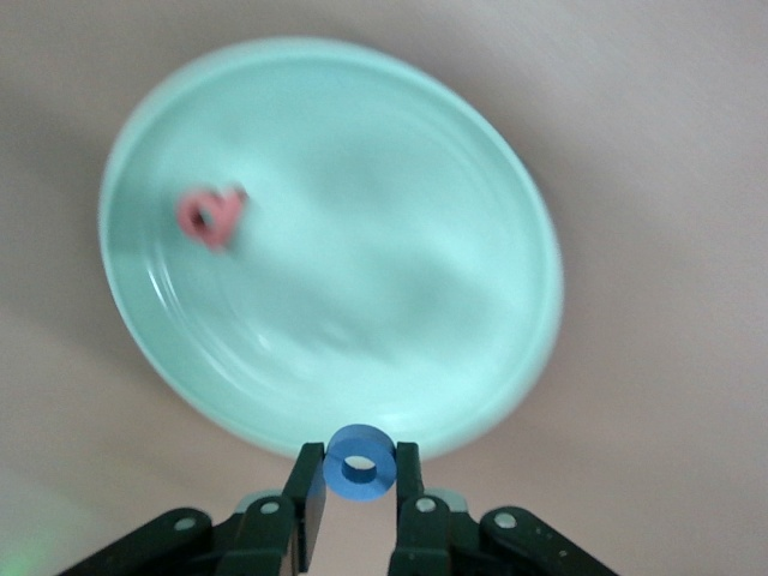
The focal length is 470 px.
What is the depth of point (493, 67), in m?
0.174
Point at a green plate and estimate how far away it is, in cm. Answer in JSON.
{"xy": [503, 203], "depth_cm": 18.5}
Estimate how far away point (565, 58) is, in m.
0.170
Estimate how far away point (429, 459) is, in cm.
27.6
